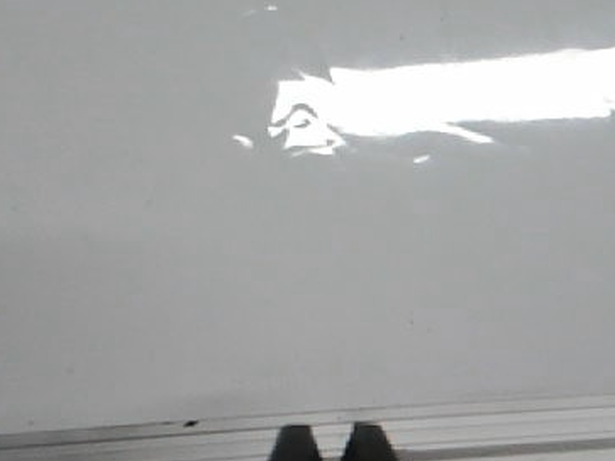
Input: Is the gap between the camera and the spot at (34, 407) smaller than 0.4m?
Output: Yep.
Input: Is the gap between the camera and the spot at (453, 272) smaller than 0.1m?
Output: Nope.
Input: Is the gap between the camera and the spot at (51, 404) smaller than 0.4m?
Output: Yep.
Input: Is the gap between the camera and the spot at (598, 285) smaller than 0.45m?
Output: Yep.
